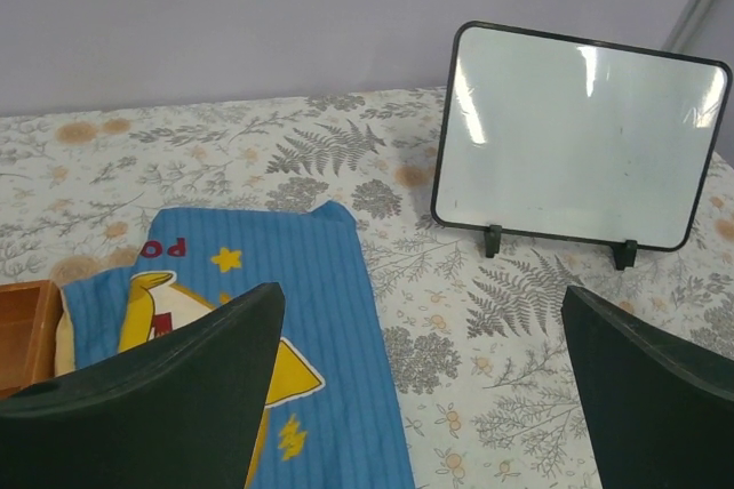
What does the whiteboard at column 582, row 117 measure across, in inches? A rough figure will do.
8 inches.
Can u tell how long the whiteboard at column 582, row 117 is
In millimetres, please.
293 millimetres.
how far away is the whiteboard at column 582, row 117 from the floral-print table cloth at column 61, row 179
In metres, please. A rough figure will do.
0.55 metres.
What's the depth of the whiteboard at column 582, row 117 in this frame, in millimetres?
513 millimetres.
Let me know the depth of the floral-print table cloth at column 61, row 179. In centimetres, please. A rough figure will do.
51 centimetres.
